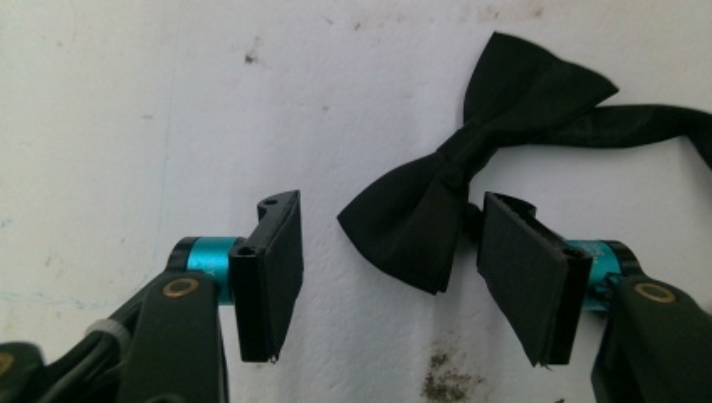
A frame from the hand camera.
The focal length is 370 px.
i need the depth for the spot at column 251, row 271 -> about 3 inches
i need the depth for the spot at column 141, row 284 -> about 7 inches
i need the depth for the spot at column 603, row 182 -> about 5 inches
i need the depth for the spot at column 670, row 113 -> about 5 inches
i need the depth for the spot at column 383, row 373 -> about 6 inches
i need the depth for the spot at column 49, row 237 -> about 7 inches
